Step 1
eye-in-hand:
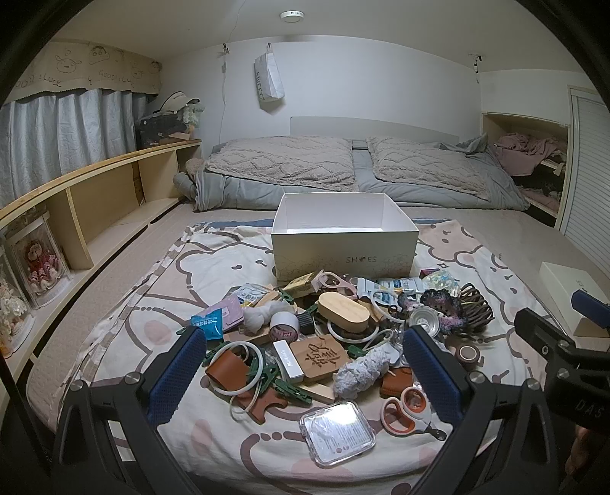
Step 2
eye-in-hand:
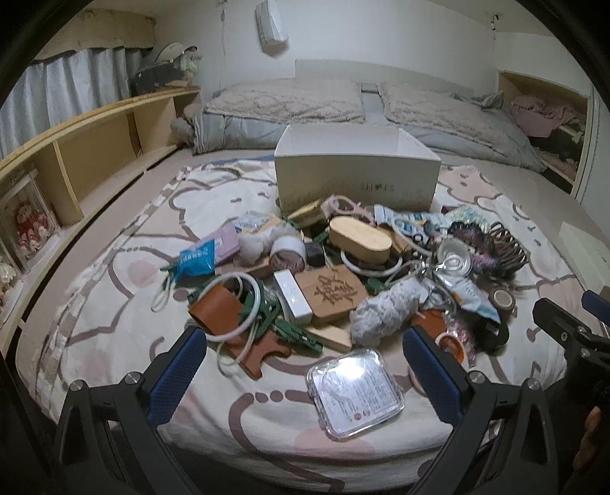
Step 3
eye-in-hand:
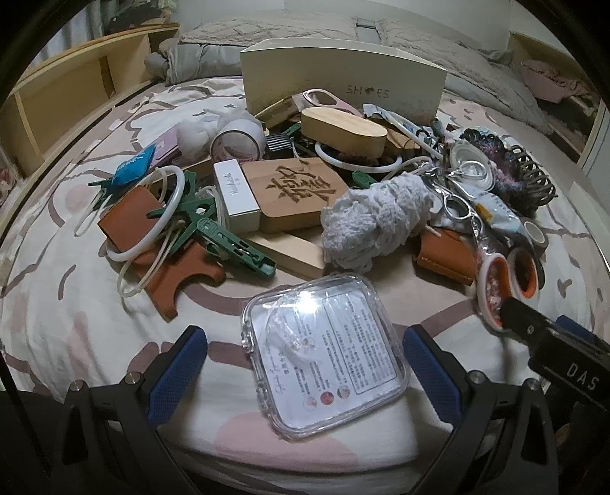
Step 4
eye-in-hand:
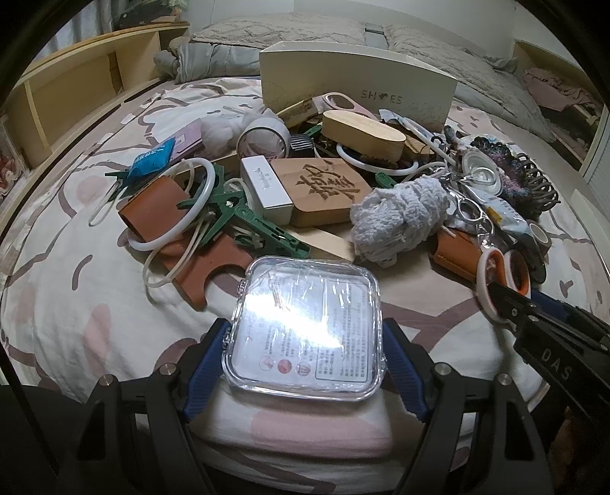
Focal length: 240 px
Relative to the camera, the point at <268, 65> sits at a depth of 0.24 m.
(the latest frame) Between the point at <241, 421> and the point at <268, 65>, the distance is 0.38 m.
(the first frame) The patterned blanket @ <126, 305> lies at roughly 0.37 m from the camera.
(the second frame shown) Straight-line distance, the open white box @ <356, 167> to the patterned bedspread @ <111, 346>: 0.45 m.
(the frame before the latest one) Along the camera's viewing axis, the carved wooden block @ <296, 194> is 0.16 m out.
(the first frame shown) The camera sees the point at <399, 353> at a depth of 0.30 m.
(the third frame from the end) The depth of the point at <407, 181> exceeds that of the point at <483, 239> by 0.12 m.
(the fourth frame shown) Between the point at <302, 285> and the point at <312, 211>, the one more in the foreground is the point at <302, 285>.
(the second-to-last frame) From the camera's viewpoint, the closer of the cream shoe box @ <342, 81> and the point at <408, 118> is the cream shoe box @ <342, 81>.
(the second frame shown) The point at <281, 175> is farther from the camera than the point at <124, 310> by 0.15 m.
